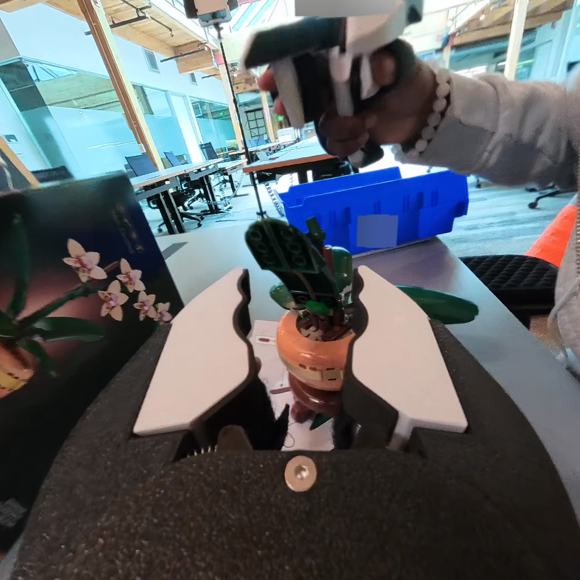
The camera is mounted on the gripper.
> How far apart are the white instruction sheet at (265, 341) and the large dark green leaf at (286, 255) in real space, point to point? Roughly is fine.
Around 19 centimeters.
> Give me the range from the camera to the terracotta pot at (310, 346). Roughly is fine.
Around 17 centimeters.
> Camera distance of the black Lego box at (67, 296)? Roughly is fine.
Around 22 centimeters.
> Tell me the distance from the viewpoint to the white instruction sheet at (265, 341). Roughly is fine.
Around 30 centimeters.
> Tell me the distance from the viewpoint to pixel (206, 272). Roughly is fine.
Around 51 centimeters.
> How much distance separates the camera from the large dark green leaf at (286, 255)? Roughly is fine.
Around 13 centimeters.
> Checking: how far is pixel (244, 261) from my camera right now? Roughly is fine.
Around 53 centimeters.
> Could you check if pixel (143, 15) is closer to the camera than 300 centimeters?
No.
